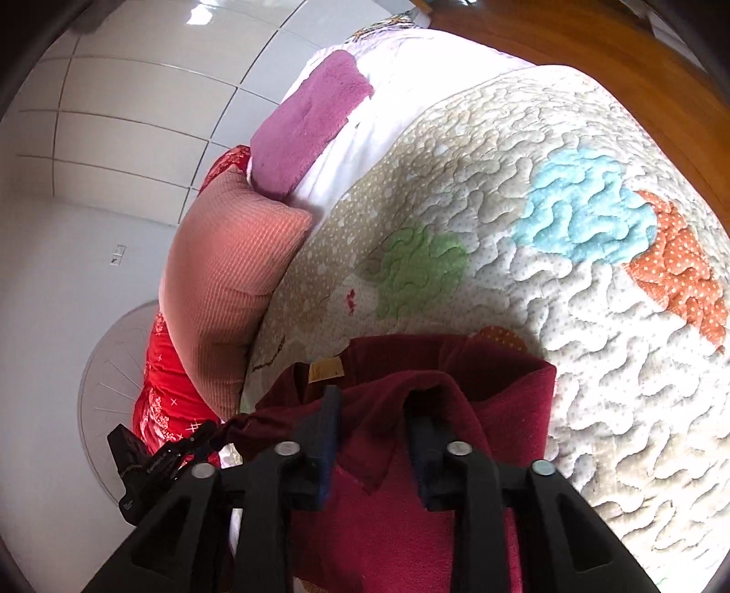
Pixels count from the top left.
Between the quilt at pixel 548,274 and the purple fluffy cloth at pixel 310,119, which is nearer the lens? The quilt.
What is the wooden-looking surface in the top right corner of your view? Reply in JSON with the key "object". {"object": "floor"}
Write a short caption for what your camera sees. A gripper reaches over a dark red garment lying on a patterned quilted bed with pillows nearby.
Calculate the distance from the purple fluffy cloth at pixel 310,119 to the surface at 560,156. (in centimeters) Approximately 41.7 centimeters.
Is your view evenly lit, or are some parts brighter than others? Uneven, with some brighter areas
